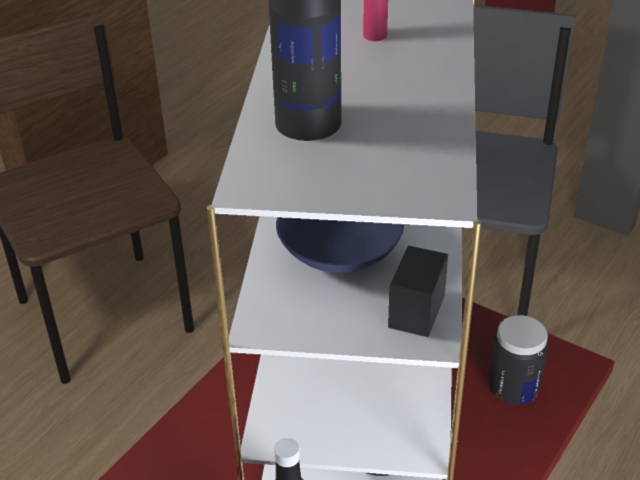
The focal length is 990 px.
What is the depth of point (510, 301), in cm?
297.8
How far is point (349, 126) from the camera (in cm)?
112.5
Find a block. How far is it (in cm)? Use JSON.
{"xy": [417, 291], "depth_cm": 111.0}
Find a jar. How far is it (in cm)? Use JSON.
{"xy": [518, 360], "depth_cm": 153.8}
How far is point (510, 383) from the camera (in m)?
1.575
